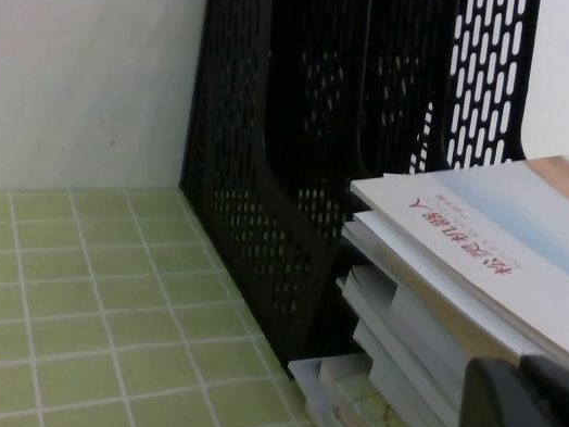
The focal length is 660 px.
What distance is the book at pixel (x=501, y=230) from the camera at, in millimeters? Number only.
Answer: 348
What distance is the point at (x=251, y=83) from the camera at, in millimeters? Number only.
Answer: 502
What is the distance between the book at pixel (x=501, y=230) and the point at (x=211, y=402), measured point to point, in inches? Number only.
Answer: 8.1
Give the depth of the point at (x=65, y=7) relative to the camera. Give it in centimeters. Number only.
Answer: 54.3
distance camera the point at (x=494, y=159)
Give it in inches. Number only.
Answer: 23.4
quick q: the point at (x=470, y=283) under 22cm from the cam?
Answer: no
